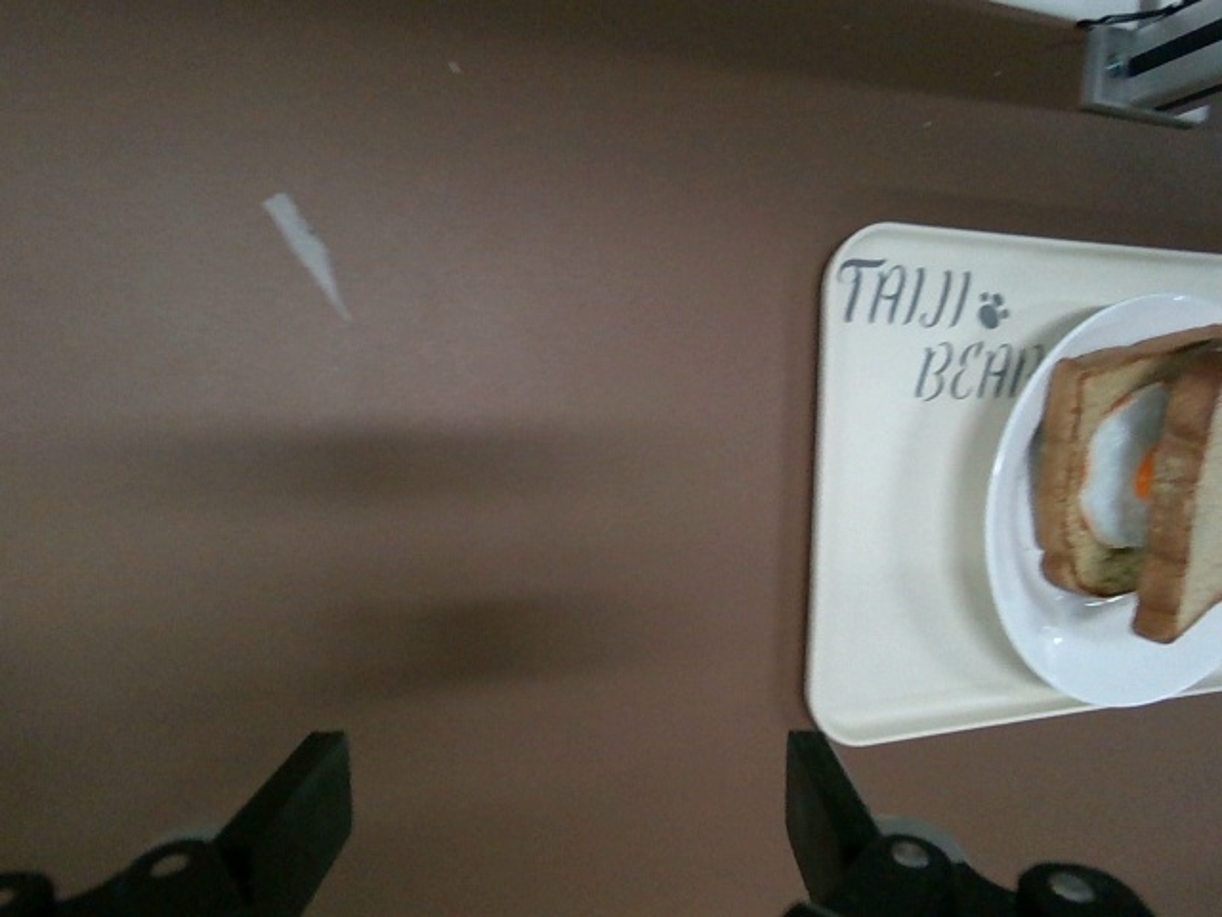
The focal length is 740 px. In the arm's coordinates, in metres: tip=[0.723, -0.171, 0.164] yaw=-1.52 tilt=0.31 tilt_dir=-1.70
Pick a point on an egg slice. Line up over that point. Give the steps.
Egg slice: pixel (1108, 488)
Spot straight below the gripper: (478, 559)
Offset right in the image ~ 0.319 m
Offset up in the image ~ 0.016 m
Image right, in the arm's axes = (cos(yaw), sin(yaw)) = (cos(-1.52), sin(-1.52)) = (0.051, -0.999)
Image up, in the arm's axes = (-sin(yaw), cos(yaw)) = (0.999, 0.051)
Move = offset right * image right + offset up * image up = 0.319 * (0.051, -0.999) + 0.016 * (0.999, 0.051) = (0.032, -0.318) m
New position = tip + move = (0.723, -0.171) + (0.032, -0.318) = (0.755, -0.489) m
Distance to move = sqrt(0.032**2 + (-0.318)**2) = 0.320 m
Lined up before the move (within 0.02 m)? 0.320 >= 0.02, so no
